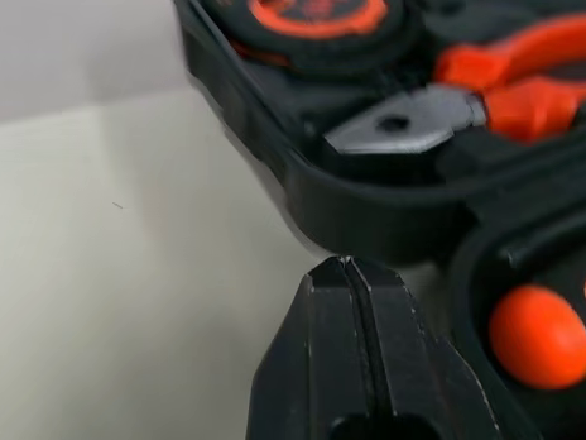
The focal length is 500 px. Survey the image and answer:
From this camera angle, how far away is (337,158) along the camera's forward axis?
0.428 ft

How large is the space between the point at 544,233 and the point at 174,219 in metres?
0.094

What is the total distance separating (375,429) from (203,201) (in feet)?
0.327

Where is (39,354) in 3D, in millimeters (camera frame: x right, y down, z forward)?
(-55, 29, 108)

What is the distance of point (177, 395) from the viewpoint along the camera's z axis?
0.103 metres

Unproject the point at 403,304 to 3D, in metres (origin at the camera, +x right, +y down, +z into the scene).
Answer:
(0.016, 0.012, 0.072)

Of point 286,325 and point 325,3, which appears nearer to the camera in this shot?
point 286,325

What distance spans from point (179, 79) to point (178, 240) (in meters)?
0.083

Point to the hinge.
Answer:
[466,225]

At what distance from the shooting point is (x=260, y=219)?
5.55 inches

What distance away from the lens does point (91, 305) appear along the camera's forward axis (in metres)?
0.118

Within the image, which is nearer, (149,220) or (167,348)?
(167,348)

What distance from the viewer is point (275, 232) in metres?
0.138

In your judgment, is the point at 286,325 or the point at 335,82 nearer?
the point at 286,325

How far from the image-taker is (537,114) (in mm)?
138

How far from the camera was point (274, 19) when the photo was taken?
16.5cm

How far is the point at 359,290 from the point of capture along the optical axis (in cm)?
7.7
